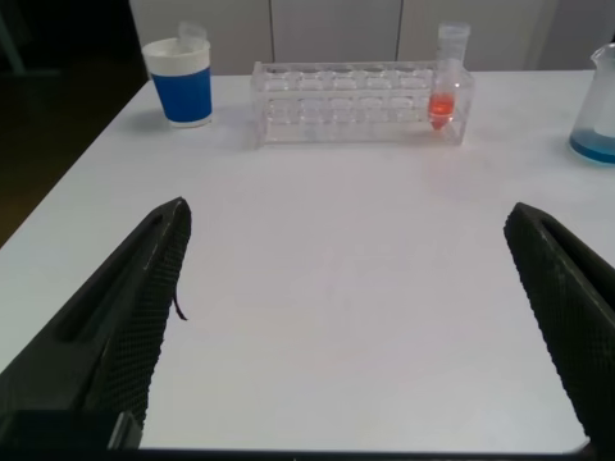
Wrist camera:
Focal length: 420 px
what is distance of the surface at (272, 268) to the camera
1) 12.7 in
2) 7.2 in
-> 1
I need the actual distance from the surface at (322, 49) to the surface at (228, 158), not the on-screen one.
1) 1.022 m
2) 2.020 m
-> 1
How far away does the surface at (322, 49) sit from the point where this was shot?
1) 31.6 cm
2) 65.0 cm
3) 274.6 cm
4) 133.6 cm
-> 4
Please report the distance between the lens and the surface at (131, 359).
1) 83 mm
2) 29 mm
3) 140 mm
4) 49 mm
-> 1
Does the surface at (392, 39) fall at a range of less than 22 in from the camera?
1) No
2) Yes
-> 1
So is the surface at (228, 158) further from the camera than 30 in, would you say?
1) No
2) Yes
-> 1
